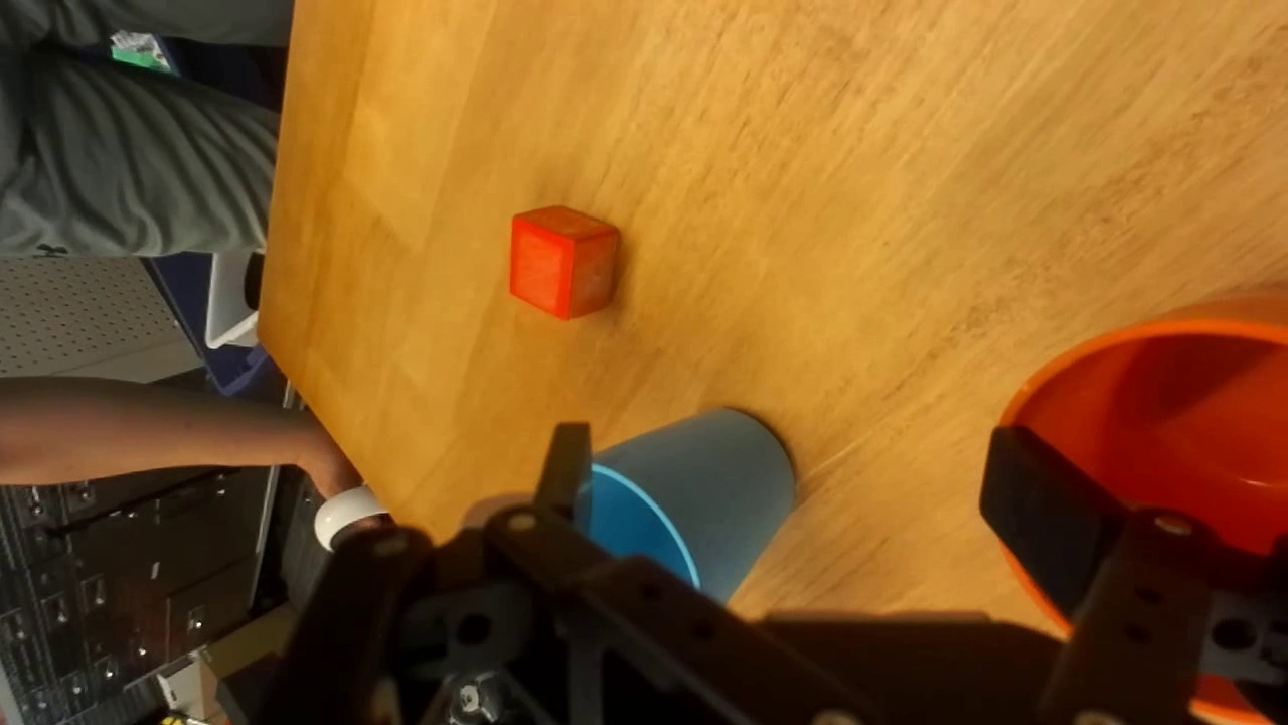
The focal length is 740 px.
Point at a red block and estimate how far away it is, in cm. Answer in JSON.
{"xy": [564, 264], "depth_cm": 30.0}
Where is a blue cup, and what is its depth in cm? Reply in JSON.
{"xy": [719, 483], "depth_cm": 25.5}
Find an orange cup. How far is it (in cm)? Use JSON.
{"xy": [1197, 413], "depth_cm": 20.2}
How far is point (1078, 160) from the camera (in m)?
0.20
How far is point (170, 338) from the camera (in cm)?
160.5
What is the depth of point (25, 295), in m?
1.39
